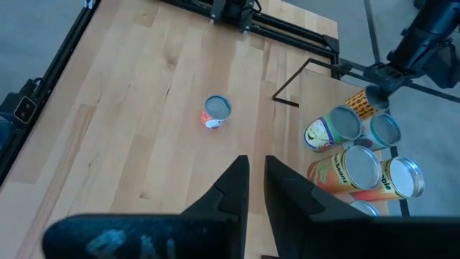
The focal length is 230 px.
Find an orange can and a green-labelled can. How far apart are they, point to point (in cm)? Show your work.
Orange can: at (368, 101), depth ≈ 46.5 cm
Green-labelled can: at (334, 129), depth ≈ 38.6 cm
Offset in the image plane ≈ 12.0 cm
Depth offset = 46.5 − 38.6 = 7.9 cm
Distance = √(offset in the image plane² + depth offset²) = √(12.0² + 7.9²) = 14.4 cm
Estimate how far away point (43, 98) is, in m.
0.488
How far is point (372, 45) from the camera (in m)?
2.495
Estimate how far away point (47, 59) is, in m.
1.380
